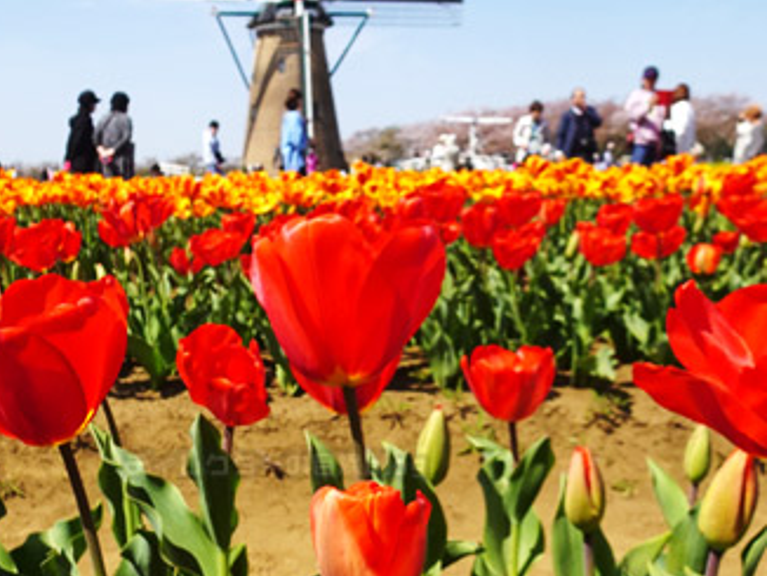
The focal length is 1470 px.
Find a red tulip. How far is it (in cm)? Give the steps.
Position in the image: (347, 292)
Opposite edges: (267, 311), (443, 271)
Span in pixels = sqrt((443 - 267)**2 + (311 - 271)**2) = 180 px
Physical span ~ 6.8 cm
Depth = focal length * physical span / span in pixels = 1470 * 6.8 / 180 = 55.5 cm
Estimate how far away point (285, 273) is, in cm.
55.2
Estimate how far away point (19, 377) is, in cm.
52.9
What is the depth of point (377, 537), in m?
0.477
